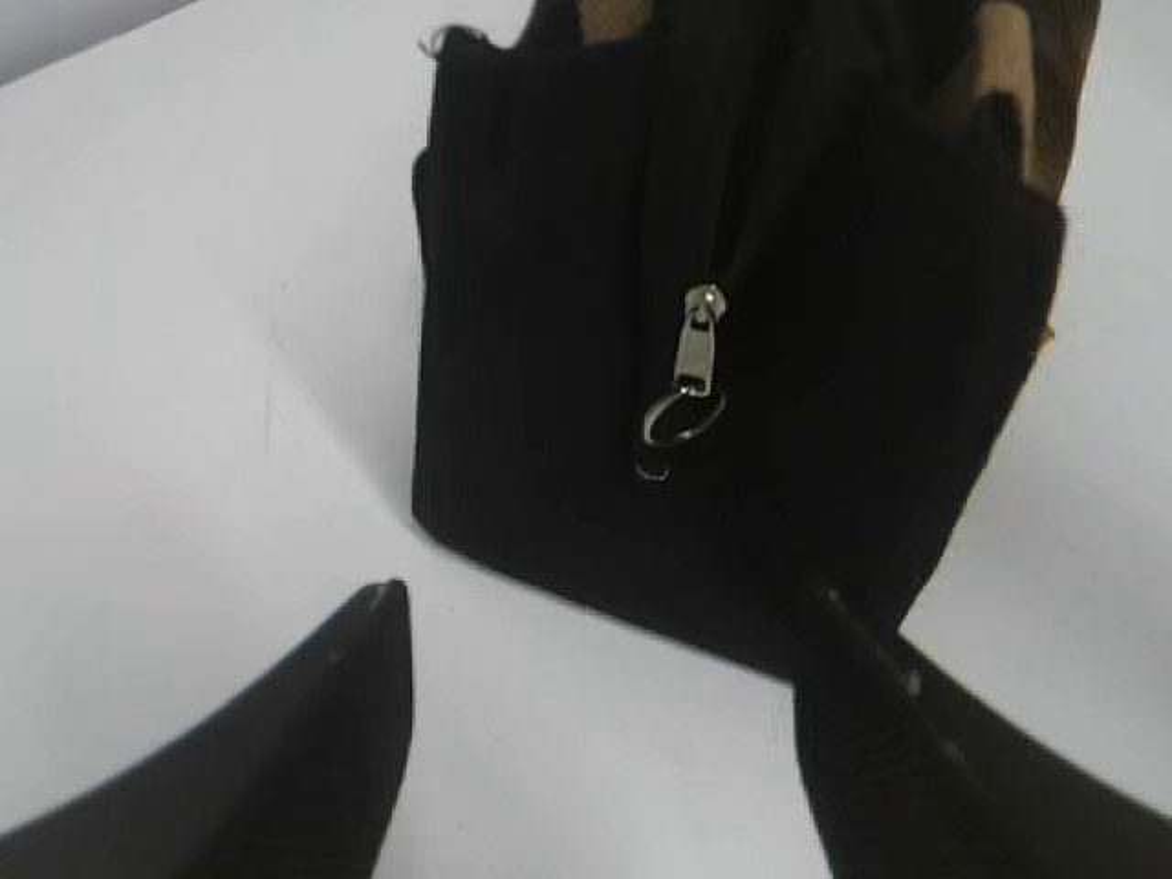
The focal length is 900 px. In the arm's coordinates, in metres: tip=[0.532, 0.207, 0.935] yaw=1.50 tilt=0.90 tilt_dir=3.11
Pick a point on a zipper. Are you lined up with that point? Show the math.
Zipper: at (691, 367)
Going straight down, the gripper lands at: (621, 809)
Offset right in the image ≈ 0.019 m
Offset up in the image ≈ 0.084 m
Image right, in the arm's axes = (cos(yaw), sin(yaw)) = (cos(1.50), sin(1.50)) = (0.071, 0.997)
Image up, in the arm's axes = (-sin(yaw), cos(yaw)) = (-0.997, 0.071)
Move = offset right · image right + offset up · image up = 0.019 · (0.071, 0.997) + 0.084 · (-0.997, 0.071) = (-0.082, 0.025) m
Goal = tip + move = (0.532, 0.207) + (-0.082, 0.025) = (0.450, 0.232) m
Distance to move = √((-0.082)² + 0.025²) = 0.086 m
Lined up (within 0.02 m)? 0.086 ≥ 0.02, so no
